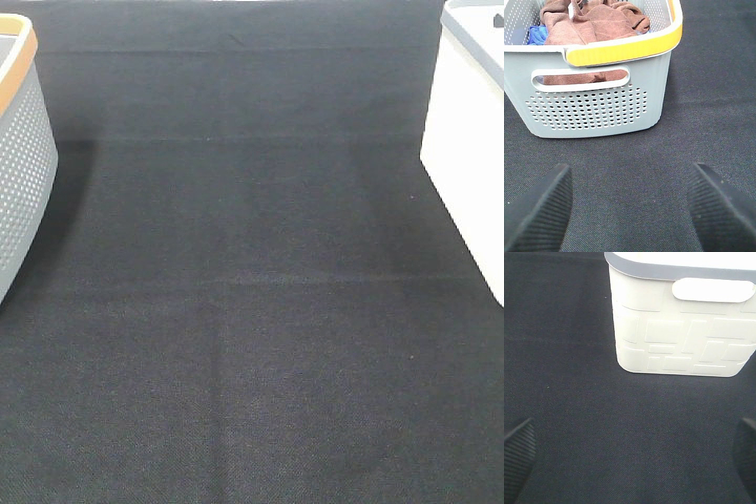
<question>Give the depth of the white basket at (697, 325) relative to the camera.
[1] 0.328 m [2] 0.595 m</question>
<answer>1</answer>
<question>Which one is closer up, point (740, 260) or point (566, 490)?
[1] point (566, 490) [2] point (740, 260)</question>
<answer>1</answer>
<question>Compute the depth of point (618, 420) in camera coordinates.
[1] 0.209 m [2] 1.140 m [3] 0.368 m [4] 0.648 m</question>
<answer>3</answer>
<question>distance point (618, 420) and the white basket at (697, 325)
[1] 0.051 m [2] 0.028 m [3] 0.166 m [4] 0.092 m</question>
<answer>3</answer>
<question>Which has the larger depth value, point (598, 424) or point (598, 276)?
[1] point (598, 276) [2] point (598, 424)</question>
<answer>1</answer>
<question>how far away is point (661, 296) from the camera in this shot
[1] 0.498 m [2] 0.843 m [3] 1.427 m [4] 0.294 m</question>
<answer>4</answer>
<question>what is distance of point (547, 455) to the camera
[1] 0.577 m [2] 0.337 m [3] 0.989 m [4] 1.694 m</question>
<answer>2</answer>
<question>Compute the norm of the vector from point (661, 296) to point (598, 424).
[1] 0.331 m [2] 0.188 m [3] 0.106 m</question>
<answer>2</answer>
